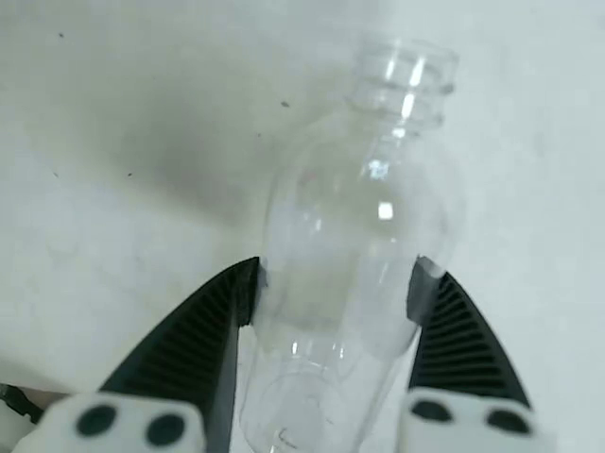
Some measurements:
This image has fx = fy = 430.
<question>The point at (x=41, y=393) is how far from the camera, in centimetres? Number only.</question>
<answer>22.2</answer>
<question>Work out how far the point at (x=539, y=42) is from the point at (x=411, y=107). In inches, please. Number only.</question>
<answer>1.2</answer>
